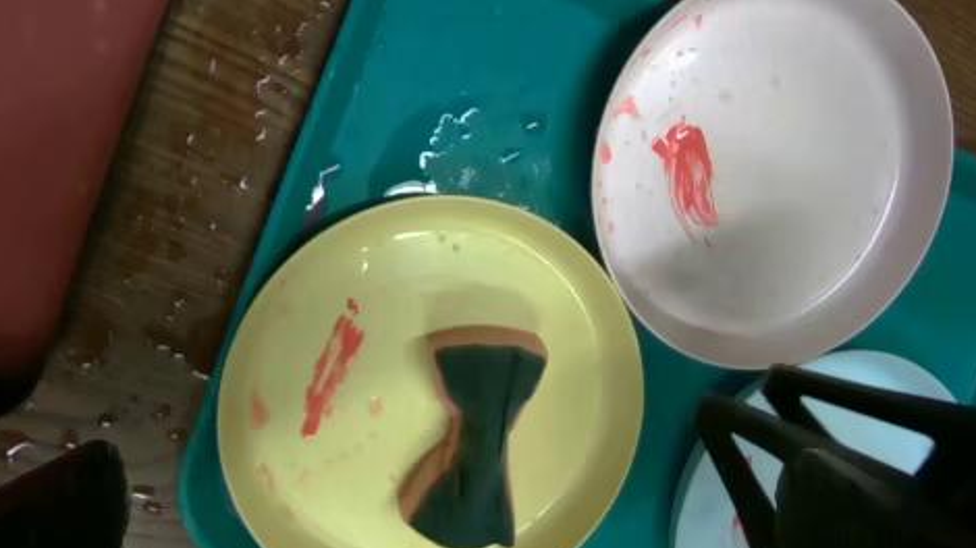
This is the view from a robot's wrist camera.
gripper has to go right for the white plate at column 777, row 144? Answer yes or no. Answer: Yes.
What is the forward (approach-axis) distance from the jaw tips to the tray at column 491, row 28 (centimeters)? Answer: 23.9
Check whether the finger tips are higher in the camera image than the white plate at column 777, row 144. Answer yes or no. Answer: No.
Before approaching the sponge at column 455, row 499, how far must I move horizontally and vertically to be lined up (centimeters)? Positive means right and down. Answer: 0.1, 15.2
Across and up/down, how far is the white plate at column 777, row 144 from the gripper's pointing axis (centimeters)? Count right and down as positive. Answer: 15.8, 3.0
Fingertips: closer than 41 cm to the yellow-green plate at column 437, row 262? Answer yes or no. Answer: Yes.
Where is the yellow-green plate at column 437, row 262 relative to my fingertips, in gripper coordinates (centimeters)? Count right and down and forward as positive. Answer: -0.7, 6.9, 19.6
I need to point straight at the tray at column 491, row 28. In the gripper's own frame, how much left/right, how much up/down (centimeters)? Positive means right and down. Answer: 1.6, -2.5
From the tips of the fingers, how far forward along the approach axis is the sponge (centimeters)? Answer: 13.8
